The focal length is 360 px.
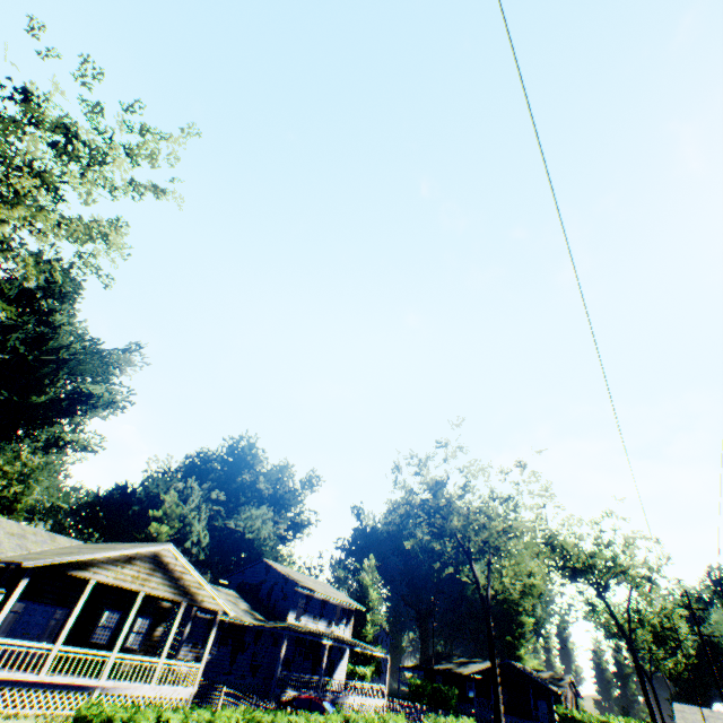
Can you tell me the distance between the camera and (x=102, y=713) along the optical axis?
8203mm

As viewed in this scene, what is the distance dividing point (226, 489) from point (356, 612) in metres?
31.4

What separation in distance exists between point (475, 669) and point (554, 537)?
23999 mm

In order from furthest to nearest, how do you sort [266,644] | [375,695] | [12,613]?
[375,695] → [266,644] → [12,613]

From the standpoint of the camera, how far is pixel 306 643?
1350 inches

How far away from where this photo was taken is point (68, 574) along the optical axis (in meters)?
16.8

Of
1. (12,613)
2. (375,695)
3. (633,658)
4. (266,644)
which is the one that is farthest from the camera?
(633,658)

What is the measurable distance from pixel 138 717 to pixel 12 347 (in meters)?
50.1

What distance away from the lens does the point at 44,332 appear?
39.7 metres

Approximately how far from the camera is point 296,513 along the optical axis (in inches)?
2256

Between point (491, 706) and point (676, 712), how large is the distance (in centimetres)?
2237

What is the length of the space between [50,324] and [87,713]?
4402cm

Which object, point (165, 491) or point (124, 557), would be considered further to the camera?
point (165, 491)

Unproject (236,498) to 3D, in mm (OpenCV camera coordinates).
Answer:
(-20276, 22295, 58719)

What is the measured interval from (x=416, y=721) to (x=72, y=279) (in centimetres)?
5728

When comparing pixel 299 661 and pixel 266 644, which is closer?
pixel 266 644

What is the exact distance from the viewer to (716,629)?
65000 mm

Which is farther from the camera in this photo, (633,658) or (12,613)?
(633,658)

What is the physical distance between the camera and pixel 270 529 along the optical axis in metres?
46.2

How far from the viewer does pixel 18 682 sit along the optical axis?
14.0 metres

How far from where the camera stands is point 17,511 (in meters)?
61.1

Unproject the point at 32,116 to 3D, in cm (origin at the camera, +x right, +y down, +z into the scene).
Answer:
(-1213, -901, 1332)

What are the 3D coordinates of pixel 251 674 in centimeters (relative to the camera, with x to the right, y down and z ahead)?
(-888, 2528, 2916)
